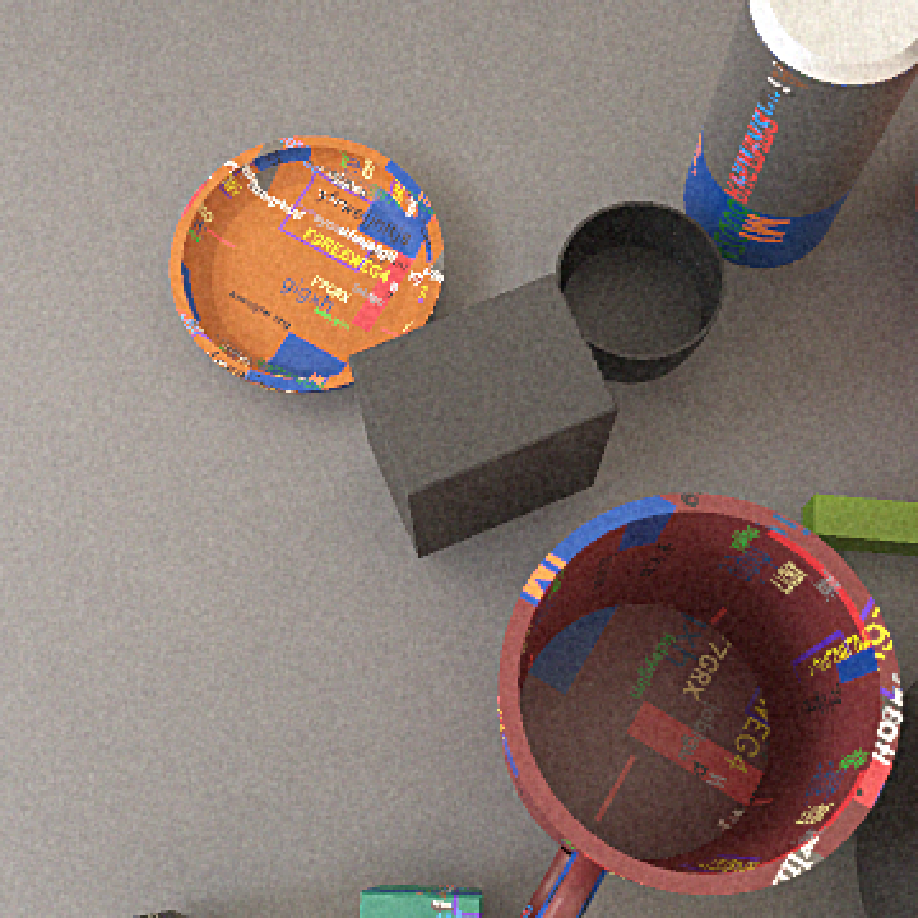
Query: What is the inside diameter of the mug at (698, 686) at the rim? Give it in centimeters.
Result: 8.8
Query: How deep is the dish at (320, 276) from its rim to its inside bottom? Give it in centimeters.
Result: 1.3
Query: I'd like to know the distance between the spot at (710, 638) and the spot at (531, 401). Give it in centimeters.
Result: 11.9
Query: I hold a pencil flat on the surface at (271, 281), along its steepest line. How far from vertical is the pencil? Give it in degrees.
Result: 90
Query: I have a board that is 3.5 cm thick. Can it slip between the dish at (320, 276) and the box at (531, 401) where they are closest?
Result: No.
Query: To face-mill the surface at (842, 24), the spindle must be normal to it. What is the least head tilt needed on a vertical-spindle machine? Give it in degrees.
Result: 0
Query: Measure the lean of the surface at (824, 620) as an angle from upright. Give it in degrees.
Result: 1
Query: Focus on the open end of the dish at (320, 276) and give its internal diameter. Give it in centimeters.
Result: 8.7
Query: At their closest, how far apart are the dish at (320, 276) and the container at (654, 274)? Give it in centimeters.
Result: 3.9
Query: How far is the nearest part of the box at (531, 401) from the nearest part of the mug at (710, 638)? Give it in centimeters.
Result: 3.2
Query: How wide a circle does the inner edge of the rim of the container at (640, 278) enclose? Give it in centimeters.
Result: 5.3
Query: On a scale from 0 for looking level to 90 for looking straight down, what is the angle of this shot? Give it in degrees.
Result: 75
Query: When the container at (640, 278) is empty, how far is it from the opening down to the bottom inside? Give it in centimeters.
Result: 2.9
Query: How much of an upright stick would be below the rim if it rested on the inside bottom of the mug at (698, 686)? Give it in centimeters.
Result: 12.0
